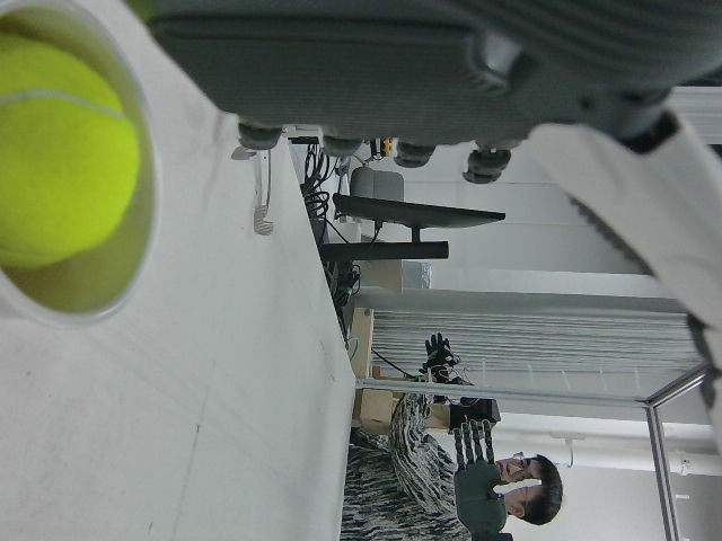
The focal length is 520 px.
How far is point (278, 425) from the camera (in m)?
0.741
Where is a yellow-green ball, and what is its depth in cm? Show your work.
Position in the image: (69, 141)
Edge pixels: (69, 54), (69, 256)
Size in the image = 256 - 54 = 202 px
Real size ≈ 6.3 cm
Distance = focal length × real size / size in the image = 520 × 6.3 / 202 = 16.2 cm
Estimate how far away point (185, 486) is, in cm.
44.7
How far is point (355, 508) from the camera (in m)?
1.607
